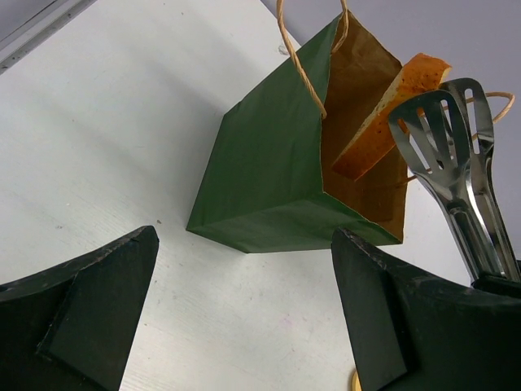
Operator: How far is the dark green paper bag at pixel (272,195) from my fingertips? Use a full sentence.
Robot: The dark green paper bag at pixel (272,195) sits 15.4cm from the gripper's fingertips.
